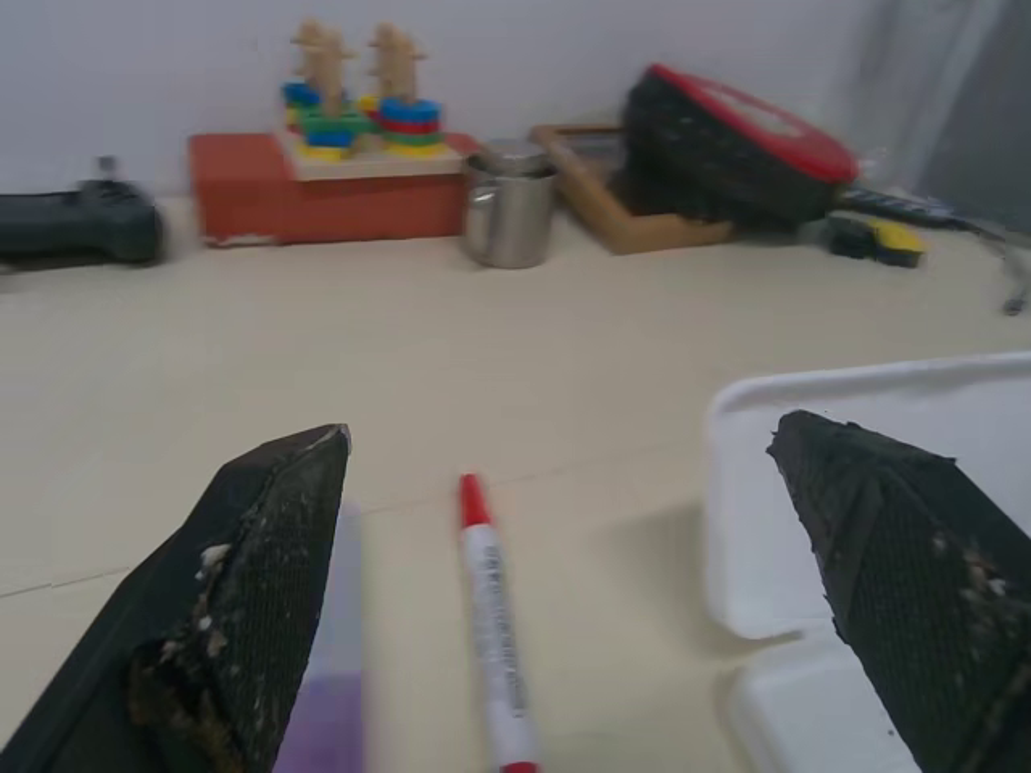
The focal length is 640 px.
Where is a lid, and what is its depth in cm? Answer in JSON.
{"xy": [506, 157], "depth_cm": 46.0}
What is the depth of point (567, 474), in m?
0.303
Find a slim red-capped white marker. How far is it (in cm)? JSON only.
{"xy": [509, 725], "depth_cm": 20.1}
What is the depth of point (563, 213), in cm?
59.5
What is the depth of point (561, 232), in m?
0.556
